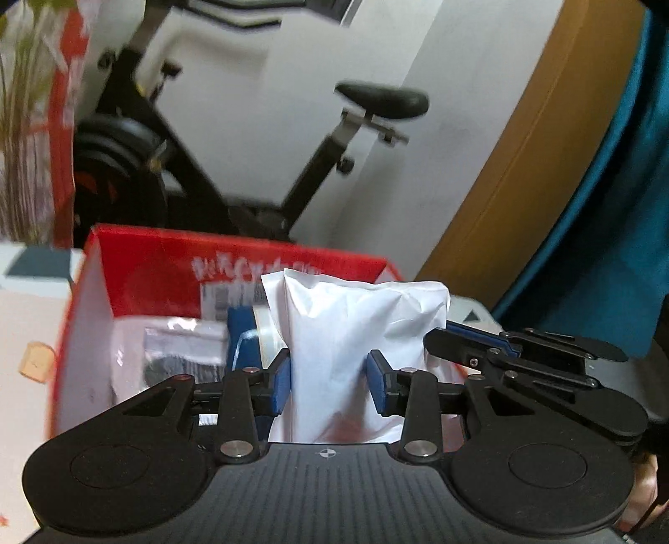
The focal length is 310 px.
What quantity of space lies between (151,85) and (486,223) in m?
0.843

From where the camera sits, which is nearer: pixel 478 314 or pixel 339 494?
pixel 339 494

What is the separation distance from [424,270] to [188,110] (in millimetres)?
854

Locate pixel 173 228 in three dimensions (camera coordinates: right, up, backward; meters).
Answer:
(-0.435, 0.146, -0.795)

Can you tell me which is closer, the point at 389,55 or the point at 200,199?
the point at 200,199

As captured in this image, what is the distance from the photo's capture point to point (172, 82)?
0.732m

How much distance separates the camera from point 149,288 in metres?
0.253

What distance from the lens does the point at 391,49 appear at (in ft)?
2.728

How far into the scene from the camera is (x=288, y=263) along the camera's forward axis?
0.977ft

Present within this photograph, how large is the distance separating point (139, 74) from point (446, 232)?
870 mm

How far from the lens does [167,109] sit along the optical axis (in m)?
0.782

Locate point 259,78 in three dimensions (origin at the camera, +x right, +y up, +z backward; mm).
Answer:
(-217, 630, -811)

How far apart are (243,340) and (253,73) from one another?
0.894m

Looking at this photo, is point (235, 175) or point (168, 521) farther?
point (235, 175)

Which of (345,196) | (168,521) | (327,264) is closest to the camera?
(168,521)

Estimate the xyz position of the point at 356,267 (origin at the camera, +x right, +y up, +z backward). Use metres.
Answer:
(0.030, 0.014, -0.336)

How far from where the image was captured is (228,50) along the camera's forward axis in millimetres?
724

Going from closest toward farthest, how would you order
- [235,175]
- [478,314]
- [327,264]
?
[327,264] < [478,314] < [235,175]

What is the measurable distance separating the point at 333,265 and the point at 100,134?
26.55 inches

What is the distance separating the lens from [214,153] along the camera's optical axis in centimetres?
92.7

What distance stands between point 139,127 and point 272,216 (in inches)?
15.98

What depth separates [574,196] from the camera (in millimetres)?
632

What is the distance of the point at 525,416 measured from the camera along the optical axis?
62 mm
